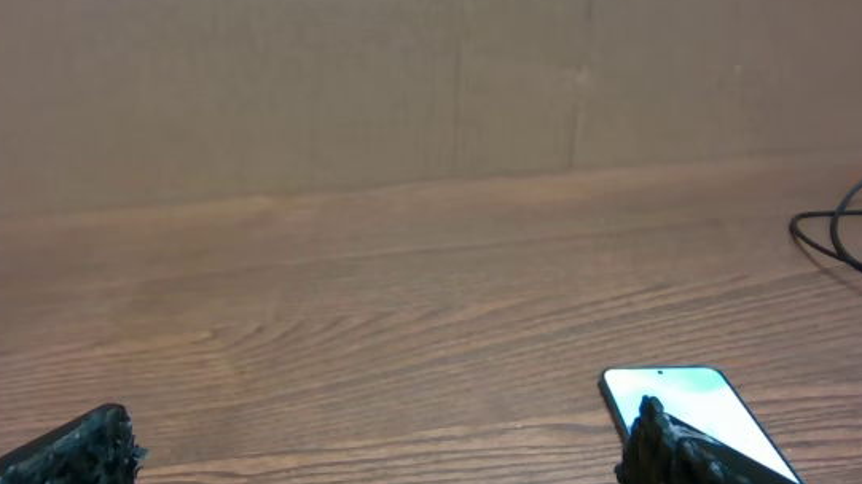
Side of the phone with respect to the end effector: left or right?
right
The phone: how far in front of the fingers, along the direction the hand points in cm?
17.1cm
